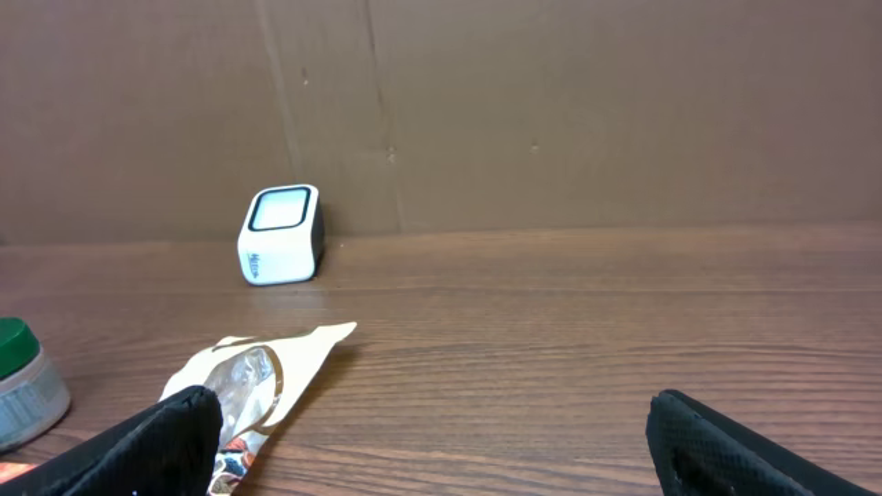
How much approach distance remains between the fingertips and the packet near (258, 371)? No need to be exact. Looks like 20 cm.
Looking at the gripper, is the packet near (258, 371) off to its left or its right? Left for the packet near (258, 371).
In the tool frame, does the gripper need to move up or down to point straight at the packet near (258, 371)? Move the gripper down.
